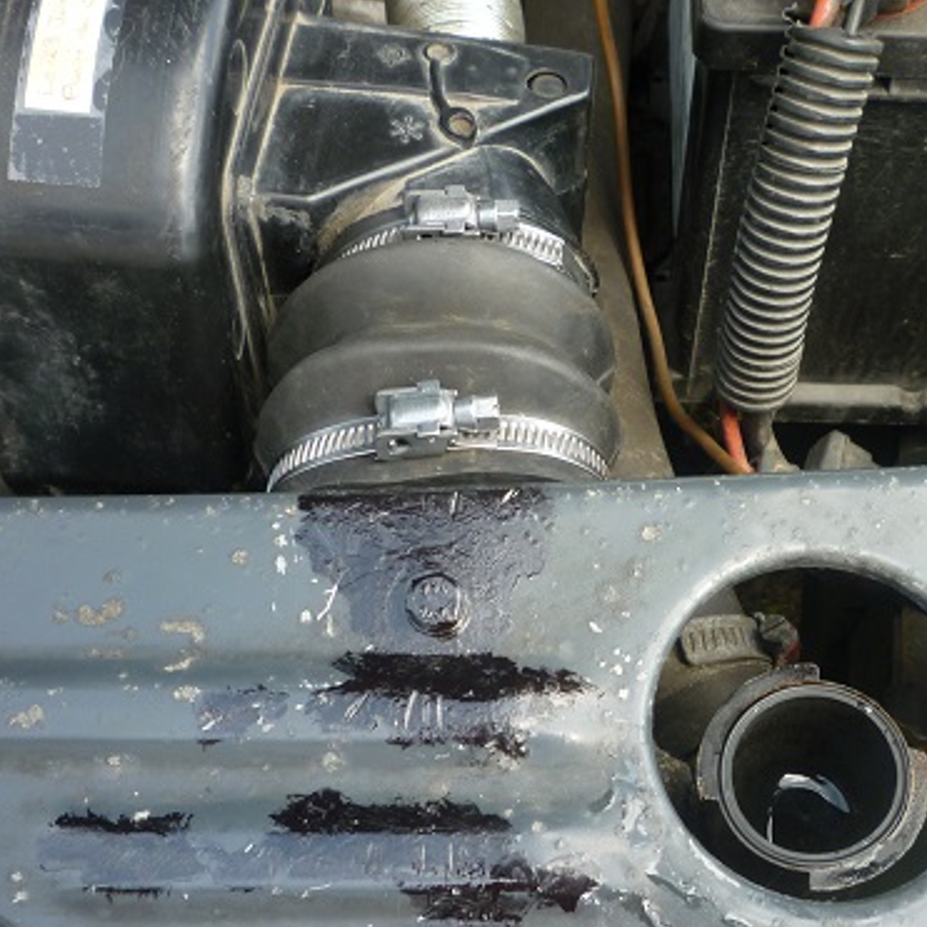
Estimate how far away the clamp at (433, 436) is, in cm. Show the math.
Edges: (266, 475), (609, 462)
Real span ≈ 9.1 cm
Span in pixels = sqrt((609 - 266)^2 + (475 - 462)^2) = 343 px
Focal length ≈ 1340 px
Depth = focal length * real span / span in pixels = 1340 * 9.1 / 343 = 35.6 cm
